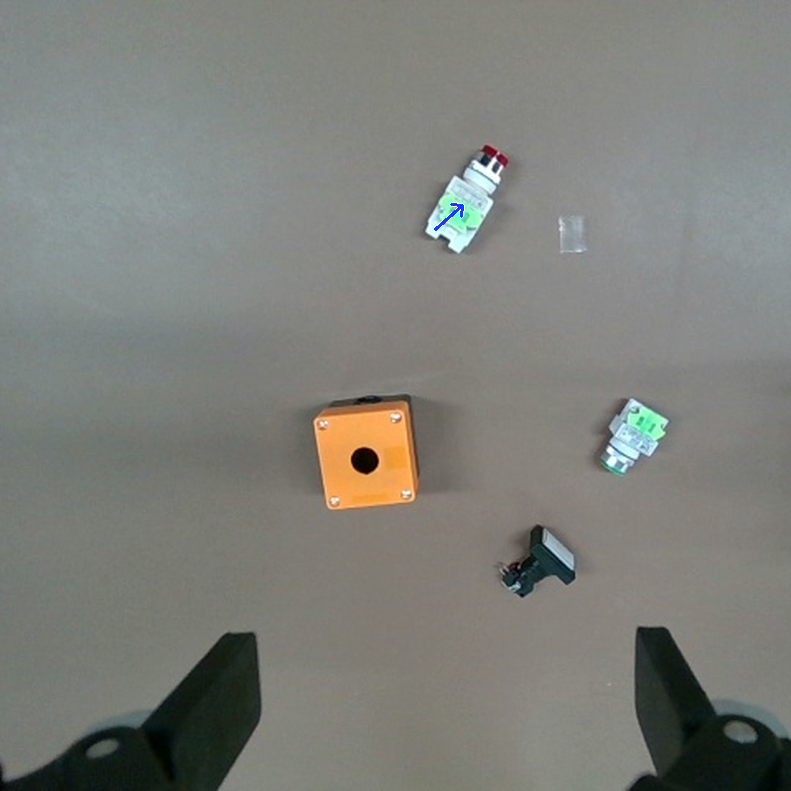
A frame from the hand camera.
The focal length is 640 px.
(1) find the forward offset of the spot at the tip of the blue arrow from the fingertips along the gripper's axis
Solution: 35.6 cm
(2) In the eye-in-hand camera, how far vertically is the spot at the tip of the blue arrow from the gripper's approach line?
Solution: up: 18.7 cm
